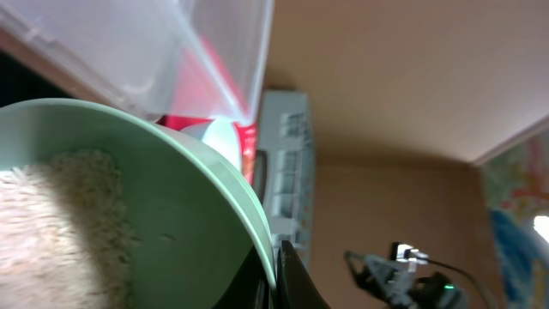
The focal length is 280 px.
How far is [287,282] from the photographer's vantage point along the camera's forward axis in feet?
0.212

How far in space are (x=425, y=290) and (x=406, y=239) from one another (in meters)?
0.558

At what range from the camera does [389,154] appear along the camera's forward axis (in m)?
1.041

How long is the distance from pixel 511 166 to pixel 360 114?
6.034 feet

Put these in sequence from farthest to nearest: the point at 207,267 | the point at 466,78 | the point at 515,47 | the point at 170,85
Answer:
the point at 466,78 → the point at 515,47 → the point at 170,85 → the point at 207,267

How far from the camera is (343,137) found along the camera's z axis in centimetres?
96.7

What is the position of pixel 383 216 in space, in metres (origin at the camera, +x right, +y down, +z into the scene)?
(0.441, 0.248, 1.124)

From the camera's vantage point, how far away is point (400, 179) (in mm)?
1150

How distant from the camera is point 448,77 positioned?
24.51 inches

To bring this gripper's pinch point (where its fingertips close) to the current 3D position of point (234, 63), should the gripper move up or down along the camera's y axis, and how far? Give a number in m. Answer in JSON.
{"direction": "up", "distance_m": 0.121}

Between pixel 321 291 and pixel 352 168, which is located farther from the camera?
pixel 352 168

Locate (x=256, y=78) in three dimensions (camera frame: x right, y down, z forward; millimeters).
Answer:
(-17, -71, 256)

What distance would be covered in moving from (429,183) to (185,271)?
46.55 inches

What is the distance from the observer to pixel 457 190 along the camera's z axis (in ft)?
3.479

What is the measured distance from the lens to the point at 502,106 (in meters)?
0.693

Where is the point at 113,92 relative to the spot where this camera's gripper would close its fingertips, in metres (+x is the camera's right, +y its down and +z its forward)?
(-0.126, -0.083, 0.122)

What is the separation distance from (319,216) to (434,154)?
498 millimetres

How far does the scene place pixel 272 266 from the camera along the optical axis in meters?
0.074

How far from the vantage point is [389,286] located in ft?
1.676

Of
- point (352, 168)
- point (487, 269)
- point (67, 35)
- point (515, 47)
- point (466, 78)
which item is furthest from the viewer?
point (352, 168)

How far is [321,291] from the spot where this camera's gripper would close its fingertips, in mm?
1109

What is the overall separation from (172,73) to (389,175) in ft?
3.525

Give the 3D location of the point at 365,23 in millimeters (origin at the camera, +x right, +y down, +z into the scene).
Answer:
(170, -248, 519)

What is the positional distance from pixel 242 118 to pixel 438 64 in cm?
54.6

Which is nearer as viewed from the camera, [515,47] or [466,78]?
[515,47]

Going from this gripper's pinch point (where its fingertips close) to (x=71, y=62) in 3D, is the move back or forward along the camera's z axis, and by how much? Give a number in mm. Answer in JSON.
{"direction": "forward", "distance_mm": 88}
